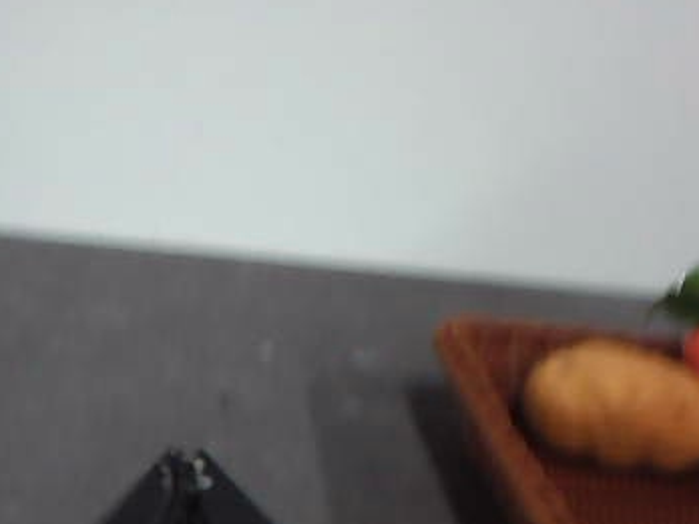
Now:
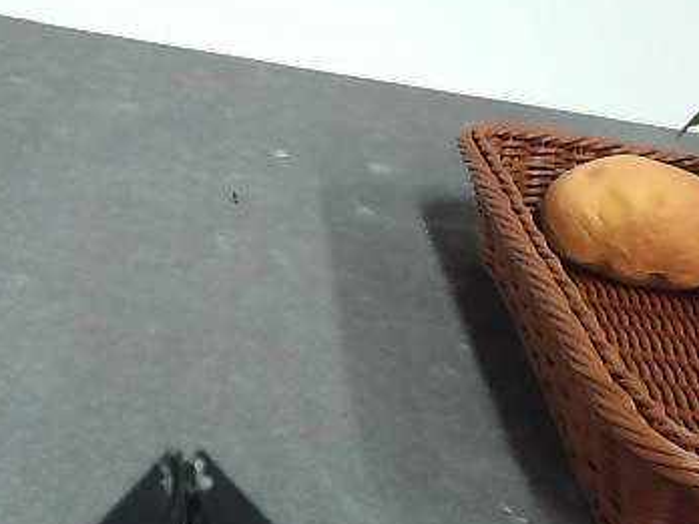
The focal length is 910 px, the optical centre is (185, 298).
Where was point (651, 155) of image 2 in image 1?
[621, 341]
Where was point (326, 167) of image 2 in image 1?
[311, 363]
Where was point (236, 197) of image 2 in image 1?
[225, 400]
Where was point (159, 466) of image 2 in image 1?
on the gripper
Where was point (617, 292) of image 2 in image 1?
[603, 480]
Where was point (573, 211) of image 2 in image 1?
[552, 402]
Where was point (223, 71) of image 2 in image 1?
[208, 270]
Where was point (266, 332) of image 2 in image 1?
out of view
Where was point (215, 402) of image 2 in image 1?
out of view
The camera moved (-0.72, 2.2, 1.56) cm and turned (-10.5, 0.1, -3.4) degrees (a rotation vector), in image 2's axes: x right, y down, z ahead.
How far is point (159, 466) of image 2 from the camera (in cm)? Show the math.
Match in image 1: it moves with the camera, so can't triangulate
Depth by eye ≈ 12.4 cm
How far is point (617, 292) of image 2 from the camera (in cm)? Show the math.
Match in image 1: (603, 480)
Lens distortion: small
Without the rotation = (603, 480) rotated by (10.5, -0.1, 3.4) degrees = (586, 335)
Shift in y = 335 − 292 = 43 px
Pixels from centre = 335 − 298 = 37 px
Depth = (focal length × move down − pixels from centre × move ahead) ÷ shift = (910 × 2.2 − 37 × 1.56) ÷ 43 = (2002 − 57.72) ÷ 43 = 1944.28 ÷ 43 = 45.2 cm
